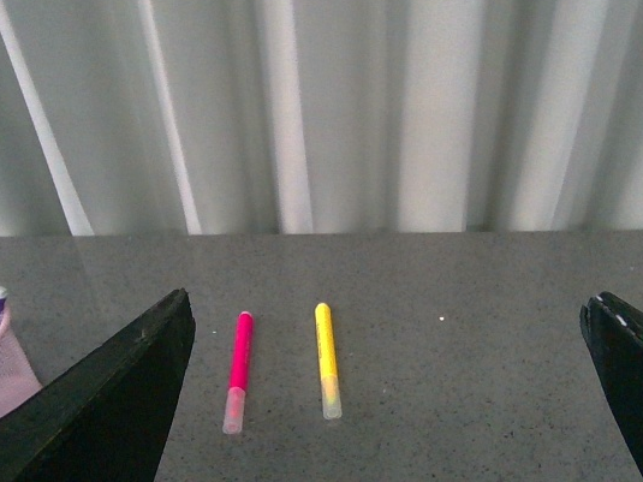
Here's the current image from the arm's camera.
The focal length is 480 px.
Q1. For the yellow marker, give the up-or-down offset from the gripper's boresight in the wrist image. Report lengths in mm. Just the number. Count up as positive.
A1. -283

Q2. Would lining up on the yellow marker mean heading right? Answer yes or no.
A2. no

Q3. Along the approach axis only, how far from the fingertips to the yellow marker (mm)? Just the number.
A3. 244

